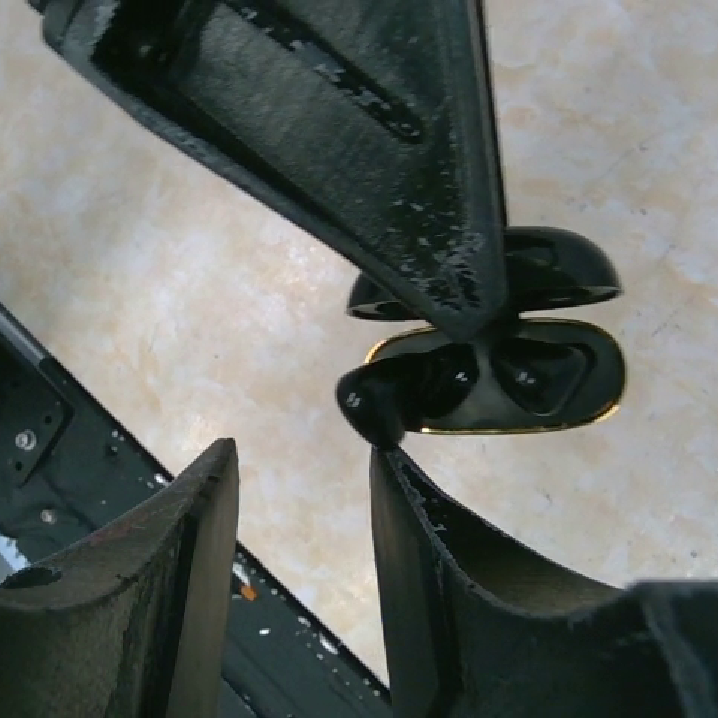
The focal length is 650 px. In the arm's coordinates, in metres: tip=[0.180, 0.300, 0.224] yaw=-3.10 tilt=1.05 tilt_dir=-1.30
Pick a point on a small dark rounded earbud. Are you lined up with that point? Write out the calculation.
Small dark rounded earbud: at (412, 388)
Going straight down, the gripper lands at: (460, 451)
Offset right in the image ≈ 0.027 m (as if seen from straight overhead; perspective puts the point's pixel left of the landing spot)
Offset up in the image ≈ 0.013 m
Image right, in the arm's axes = (cos(yaw), sin(yaw)) = (cos(-3.10), sin(-3.10)) = (-0.999, -0.042)
Image up, in the arm's axes = (-sin(yaw), cos(yaw)) = (0.042, -0.999)
Move = offset right × image right + offset up × image up = 0.027 × (-0.999, -0.042) + 0.013 × (0.042, -0.999) = (-0.026, -0.014) m
New position = tip + move = (0.180, 0.300) + (-0.026, -0.014) = (0.154, 0.286) m
Distance to move = √((-0.026)² + (-0.014)²) = 0.030 m
Lined up (within 0.02 m)? 0.030 ≥ 0.02, so no
